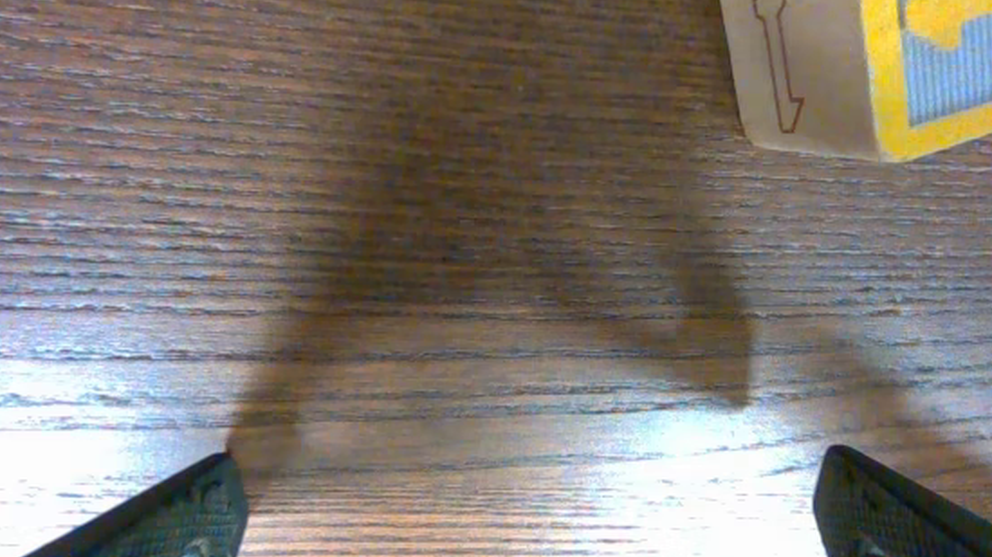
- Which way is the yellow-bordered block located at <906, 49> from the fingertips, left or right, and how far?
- 0.042 m right.
